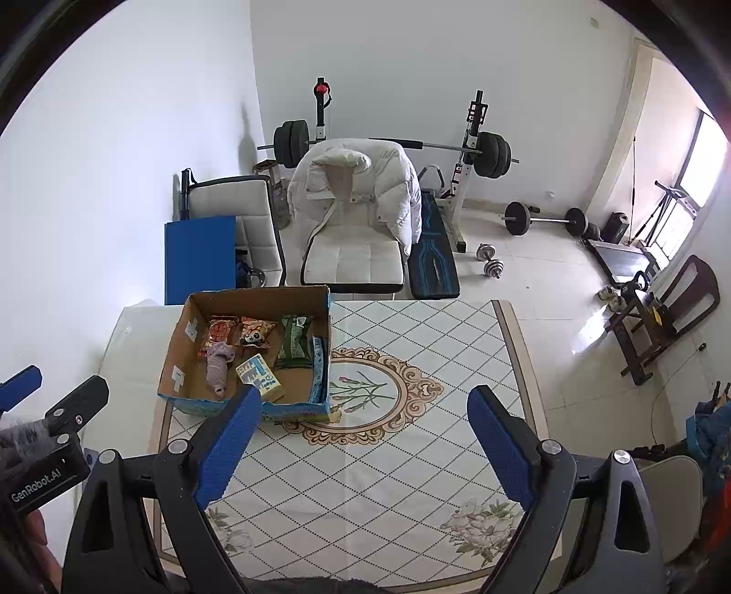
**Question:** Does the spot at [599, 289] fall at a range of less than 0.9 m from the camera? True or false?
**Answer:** false

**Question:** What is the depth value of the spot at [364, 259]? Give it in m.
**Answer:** I'd say 1.173 m.

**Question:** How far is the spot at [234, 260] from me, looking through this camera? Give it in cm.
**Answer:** 94.3 cm, roughly.

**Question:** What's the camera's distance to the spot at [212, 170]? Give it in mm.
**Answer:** That's 1117 mm.

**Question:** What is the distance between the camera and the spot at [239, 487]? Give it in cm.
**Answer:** Approximately 40.4 cm.

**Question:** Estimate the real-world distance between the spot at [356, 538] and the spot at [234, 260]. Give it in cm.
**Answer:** They're about 94.1 cm apart.

